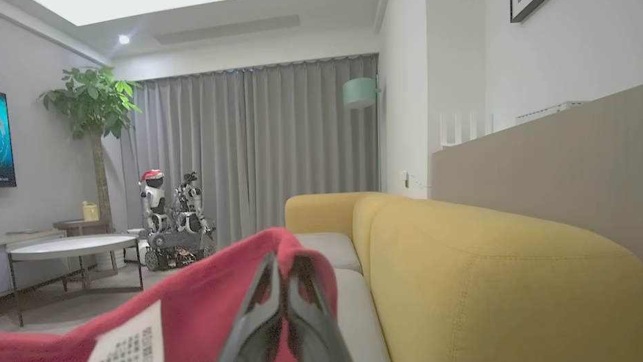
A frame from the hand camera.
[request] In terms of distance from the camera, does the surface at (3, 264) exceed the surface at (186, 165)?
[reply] No
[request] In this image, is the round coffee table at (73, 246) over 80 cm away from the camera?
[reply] Yes
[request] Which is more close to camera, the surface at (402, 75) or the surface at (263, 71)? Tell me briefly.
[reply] Closer: the surface at (402, 75)
